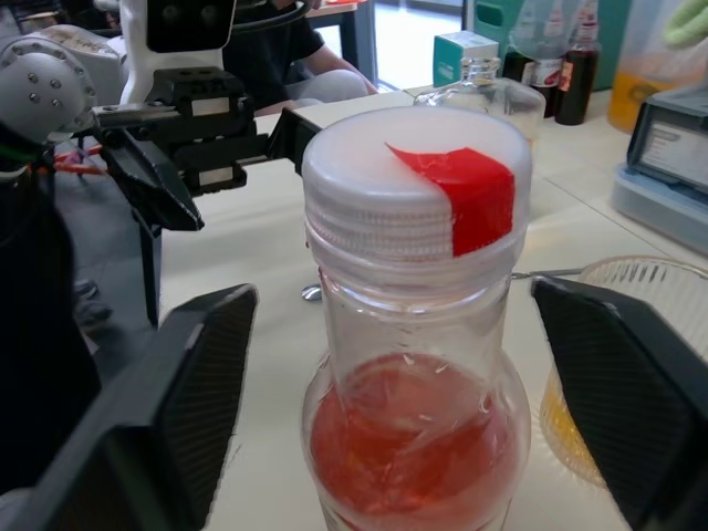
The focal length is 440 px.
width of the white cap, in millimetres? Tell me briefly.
In reality, the white cap is 34 mm wide.
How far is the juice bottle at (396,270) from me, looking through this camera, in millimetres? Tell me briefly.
The estimated depth of the juice bottle at (396,270) from the camera is 64 mm.
